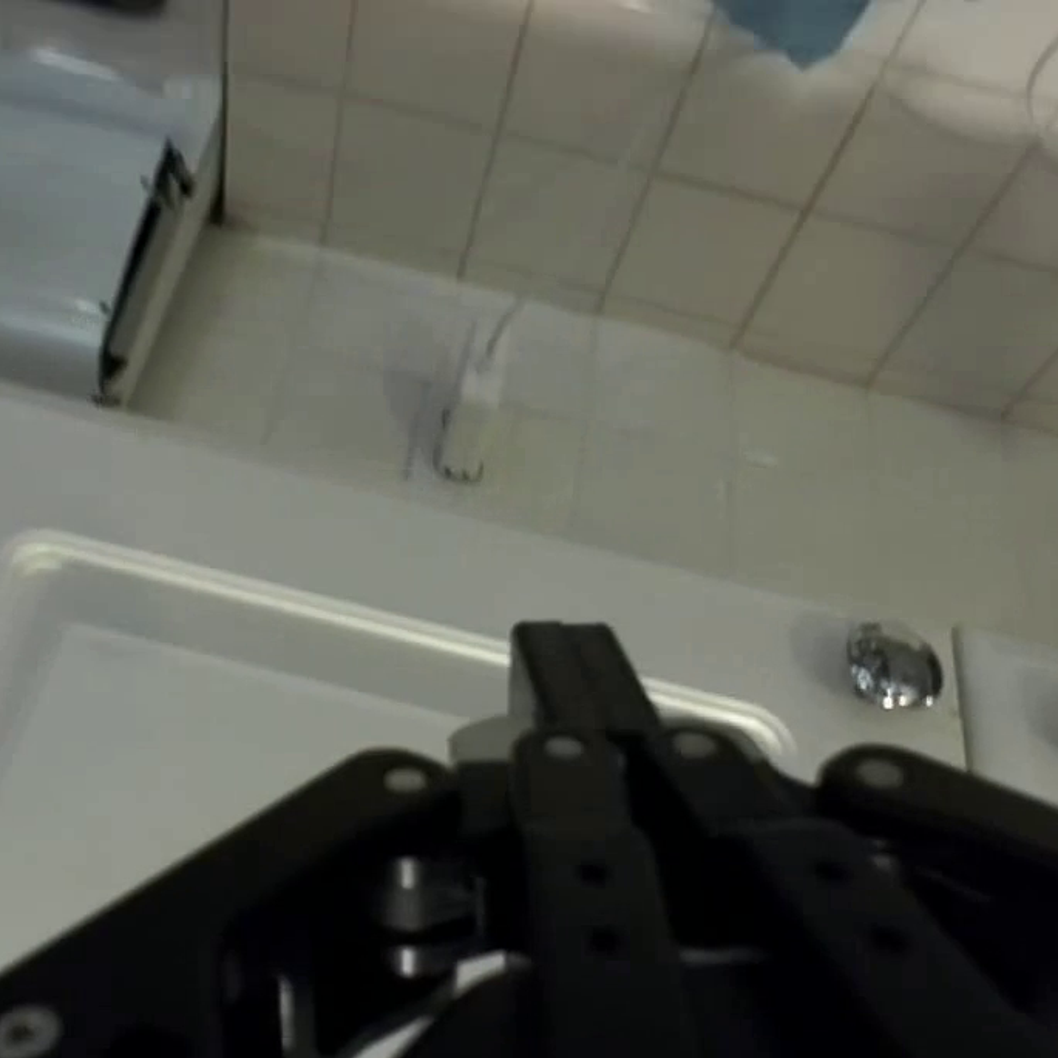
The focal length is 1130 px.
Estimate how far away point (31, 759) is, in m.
0.34
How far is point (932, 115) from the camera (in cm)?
72.5
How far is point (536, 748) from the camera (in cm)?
12.8
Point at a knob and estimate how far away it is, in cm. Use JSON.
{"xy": [890, 658], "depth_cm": 36.4}
